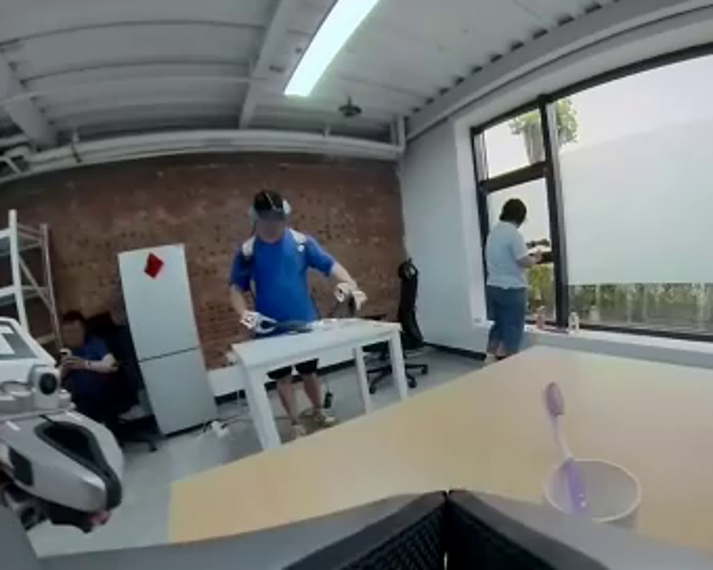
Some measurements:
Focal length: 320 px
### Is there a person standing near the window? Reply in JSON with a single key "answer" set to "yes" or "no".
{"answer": "yes"}

### depth of the cup seen at (594, 489)
Roughly 0.19 meters.

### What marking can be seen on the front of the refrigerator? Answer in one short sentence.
There is a red diamond-shaped decoration near the top of its door.

### What depth would a depth sensor at the camera report for the toothbrush seen at (556, 413)?
Roughly 0.22 meters.

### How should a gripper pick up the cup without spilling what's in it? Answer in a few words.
Grip its sides gently, keep upright

